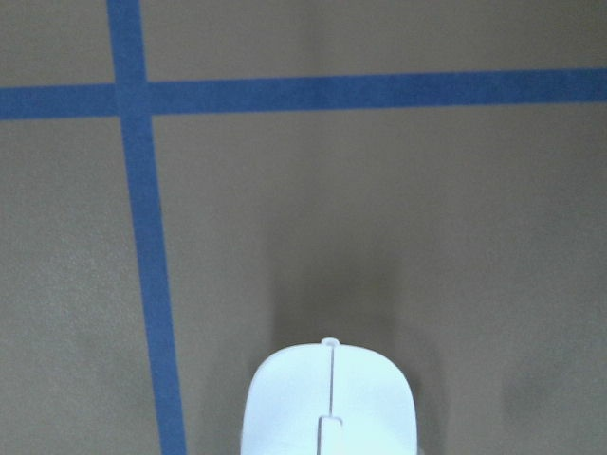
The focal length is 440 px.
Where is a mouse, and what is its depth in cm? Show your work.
Position in the image: (327, 397)
Endpoints: (248, 396), (412, 396)
Size in the image = 412 - 248 = 164 px
True size: about 5.0 cm
Distance = focal length * true size / size in the image = 440 * 5.0 / 164 = 13.4 cm
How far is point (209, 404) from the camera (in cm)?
16.9
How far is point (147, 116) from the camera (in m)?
0.144
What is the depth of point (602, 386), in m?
0.161
